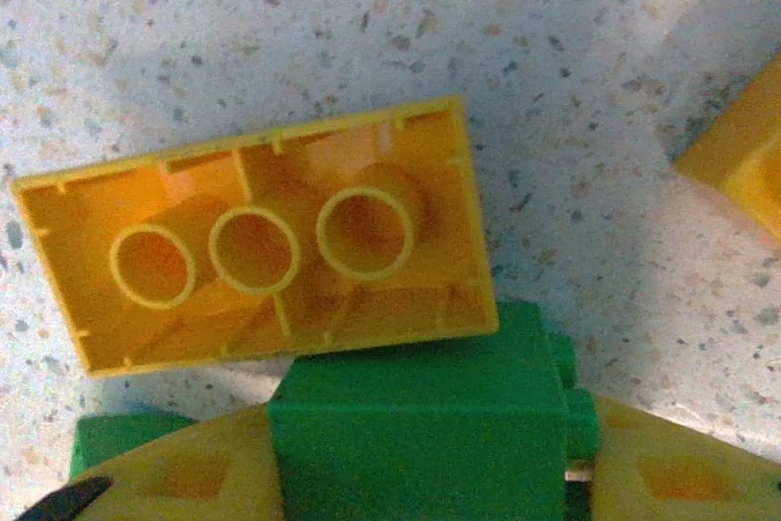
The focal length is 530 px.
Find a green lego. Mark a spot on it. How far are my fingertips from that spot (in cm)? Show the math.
Where the fingertips would meet: pixel (438, 425), depth ≈ 9.3 cm
Green lego: pixel (418, 450), depth ≈ 6.9 cm
Forward = object depth − fingertip depth = 6.9 − 9.3 = -2.4 cm
Right of the fingertips ≈ -0.3 cm
Down from the fingertips ≈ -0.5 cm
Straight-line distance = √(forward² + right² + down²) = √((-2.4)² + (-0.3)² + (-0.5)²) = 2.5 cm
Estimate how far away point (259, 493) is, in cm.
6.3
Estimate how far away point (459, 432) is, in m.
0.07
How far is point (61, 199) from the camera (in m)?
0.08
